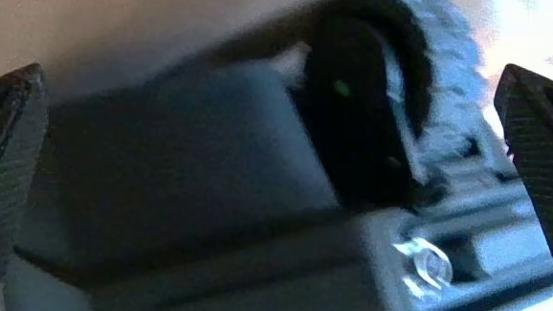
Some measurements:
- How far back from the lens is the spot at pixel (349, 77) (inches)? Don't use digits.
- seventeen inches
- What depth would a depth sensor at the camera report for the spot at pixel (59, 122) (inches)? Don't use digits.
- sixteen inches
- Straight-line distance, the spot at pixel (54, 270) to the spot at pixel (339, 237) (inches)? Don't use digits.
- seven inches
